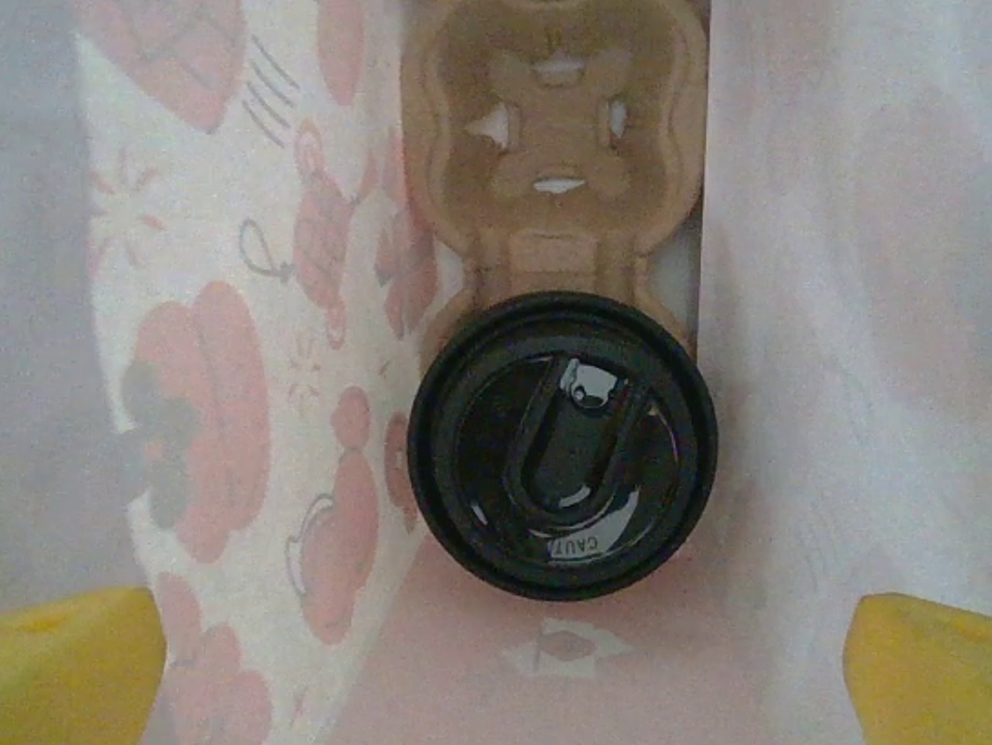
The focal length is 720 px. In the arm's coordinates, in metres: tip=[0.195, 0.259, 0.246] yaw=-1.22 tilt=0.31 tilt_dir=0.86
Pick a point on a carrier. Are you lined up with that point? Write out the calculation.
Carrier: at (556, 241)
Where the gripper would land: (559, 421)
Gap right in the image ≈ -0.009 m
Gap up in the image ≈ 0.046 m
Image right, in the arm's axes = (cos(yaw), sin(yaw)) = (cos(-1.22), sin(-1.22)) = (0.344, -0.939)
Image up, in the arm's axes = (-sin(yaw), cos(yaw)) = (0.939, 0.344)
Move = gap right × image right + gap up × image up = -0.009 × (0.344, -0.939) + 0.046 × (0.939, 0.344) = (0.040, 0.024) m
Goal = tip + move = (0.195, 0.259) + (0.040, 0.024) = (0.235, 0.283) m
Distance to move = √(0.040² + 0.024²) = 0.047 m
Lined up (within 0.02 m)? 0.047 ≥ 0.02, so no
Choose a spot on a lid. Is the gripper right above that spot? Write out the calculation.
Lid: at (559, 450)
Where the gripper would land: (559, 421)
Gap right in the image ≈ 0.000 m
Gap up in the image ≈ -0.008 m
Image right, in the arm's axes = (cos(yaw), sin(yaw)) = (cos(-1.22), sin(-1.22)) = (0.344, -0.939)
Image up, in the arm's axes = (-sin(yaw), cos(yaw)) = (0.939, 0.344)
Move = gap right × image right + gap up × image up = 0.000 × (0.344, -0.939) + (-0.008) × (0.939, 0.344) = (-0.008, -0.003) m
Goal = tip + move = (0.195, 0.259) + (-0.008, -0.003) = (0.187, 0.256) m
Distance to move = √((-0.008)² + (-0.003)²) = 0.009 m
Lined up (within 0.02 m)? 0.009 < 0.02, so yes
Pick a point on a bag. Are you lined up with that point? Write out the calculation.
Bag: at (224, 385)
Where the gripper would land: (559, 421)
Gap right in the image ≈ -0.064 m
Gap up in the image ≈ 0.019 m
Image right, in the arm's axes = (cos(yaw), sin(yaw)) = (cos(-1.22), sin(-1.22)) = (0.344, -0.939)
Image up, in the arm's axes = (-sin(yaw), cos(yaw)) = (0.939, 0.344)
Move = gap right × image right + gap up × image up = -0.064 × (0.344, -0.939) + 0.019 × (0.939, 0.344) = (-0.004, 0.067) m
Goal = tip + move = (0.195, 0.259) + (-0.004, 0.067) = (0.191, 0.326) m
Distance to move = √((-0.004)² + 0.067²) = 0.067 m
Lined up (within 0.02 m)? 0.067 ≥ 0.02, so no
